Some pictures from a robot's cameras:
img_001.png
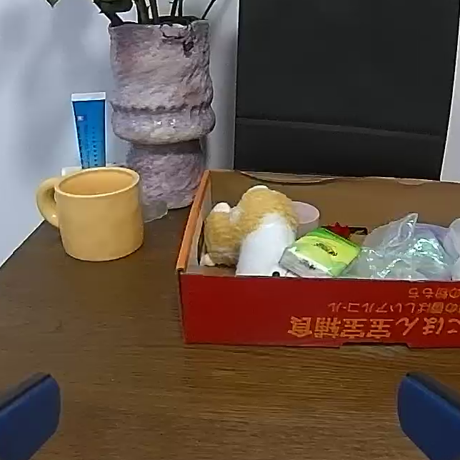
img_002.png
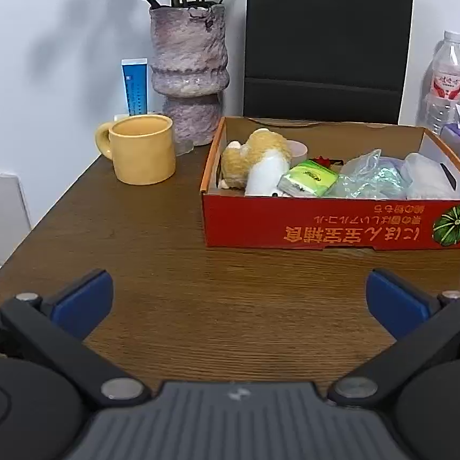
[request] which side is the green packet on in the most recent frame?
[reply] right
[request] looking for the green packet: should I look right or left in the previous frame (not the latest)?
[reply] right
